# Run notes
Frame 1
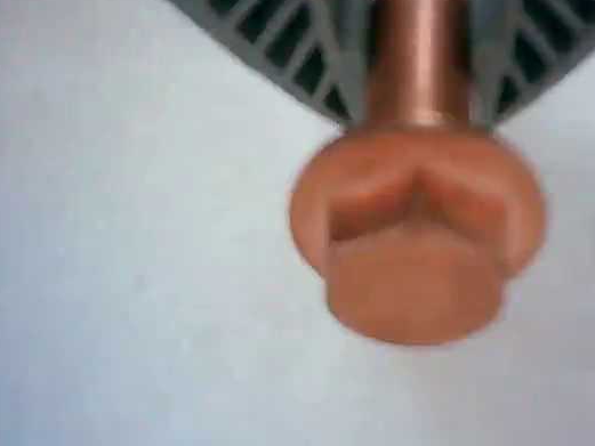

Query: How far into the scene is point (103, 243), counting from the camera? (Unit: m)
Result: The depth is 0.138 m.
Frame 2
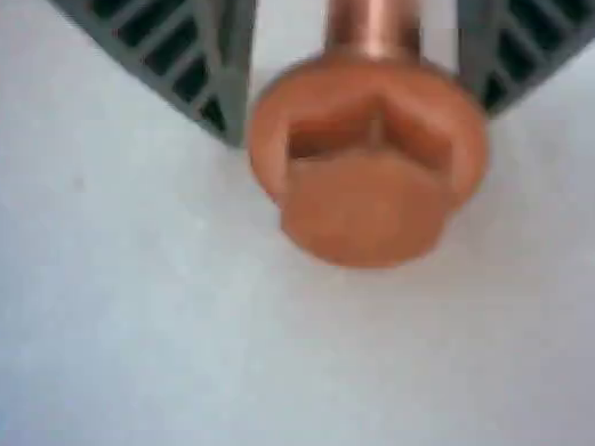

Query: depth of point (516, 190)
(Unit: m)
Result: That's 0.122 m.
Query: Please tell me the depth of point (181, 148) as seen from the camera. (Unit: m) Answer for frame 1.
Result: The depth is 0.120 m.
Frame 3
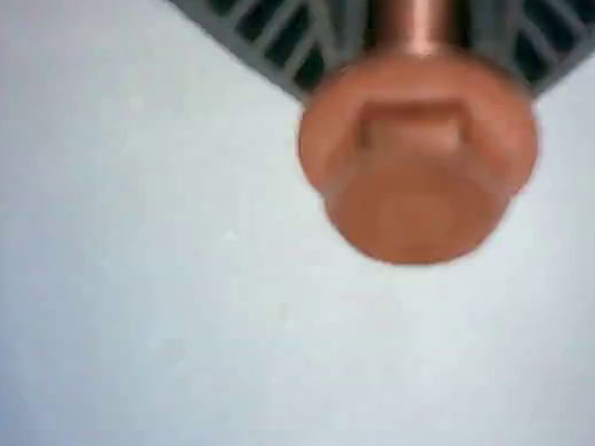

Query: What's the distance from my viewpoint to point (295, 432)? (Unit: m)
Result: I'd say 0.223 m.
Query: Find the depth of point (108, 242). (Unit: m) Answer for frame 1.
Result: It's roughly 0.138 m from the lens.
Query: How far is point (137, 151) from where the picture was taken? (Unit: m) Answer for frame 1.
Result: Roughly 0.120 m from the viewpoint.
